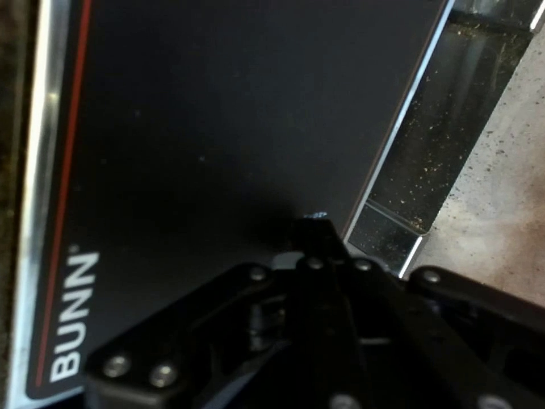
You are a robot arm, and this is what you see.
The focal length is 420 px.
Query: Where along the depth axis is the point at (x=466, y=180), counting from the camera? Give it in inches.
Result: Looks like 11.4 in.
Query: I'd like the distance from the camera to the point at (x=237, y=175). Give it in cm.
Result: 13.3 cm from the camera.
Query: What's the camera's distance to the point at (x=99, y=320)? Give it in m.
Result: I'd say 0.122 m.
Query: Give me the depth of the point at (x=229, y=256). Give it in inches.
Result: Estimated at 5.9 in.
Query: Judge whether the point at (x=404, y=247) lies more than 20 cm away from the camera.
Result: yes
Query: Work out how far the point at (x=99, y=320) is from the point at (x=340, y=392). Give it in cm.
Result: Best guess: 8.1 cm.
